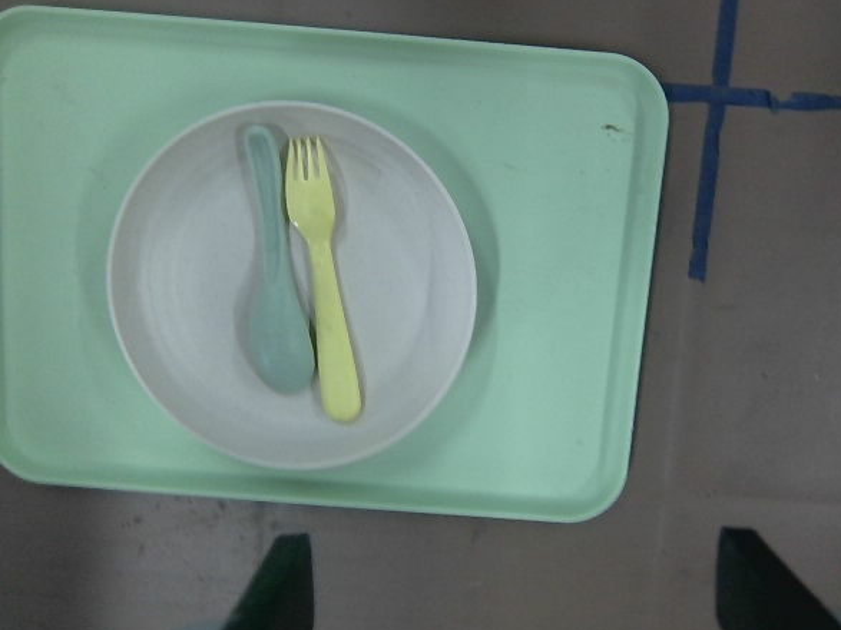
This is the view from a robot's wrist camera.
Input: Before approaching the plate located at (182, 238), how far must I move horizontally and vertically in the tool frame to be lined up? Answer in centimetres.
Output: left: 17.0 centimetres, then up: 7.5 centimetres
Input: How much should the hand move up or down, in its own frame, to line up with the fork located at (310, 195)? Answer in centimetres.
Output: up: 9.8 centimetres
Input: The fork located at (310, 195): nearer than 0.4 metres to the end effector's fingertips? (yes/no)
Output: yes
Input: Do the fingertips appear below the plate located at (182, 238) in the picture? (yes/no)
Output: yes
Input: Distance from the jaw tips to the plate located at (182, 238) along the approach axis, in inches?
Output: 8.7 inches
